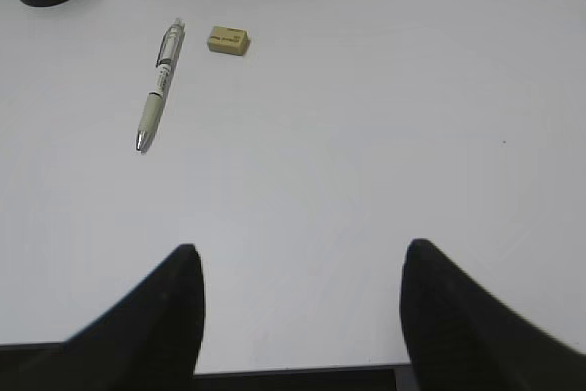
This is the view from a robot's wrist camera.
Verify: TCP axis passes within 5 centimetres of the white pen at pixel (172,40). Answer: no
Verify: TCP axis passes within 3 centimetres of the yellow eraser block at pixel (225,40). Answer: no
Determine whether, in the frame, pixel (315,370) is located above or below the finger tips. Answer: below
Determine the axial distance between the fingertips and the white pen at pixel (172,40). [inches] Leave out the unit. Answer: 14.1
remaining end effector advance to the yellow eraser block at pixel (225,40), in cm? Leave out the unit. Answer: 34.6
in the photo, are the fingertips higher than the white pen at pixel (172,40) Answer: no
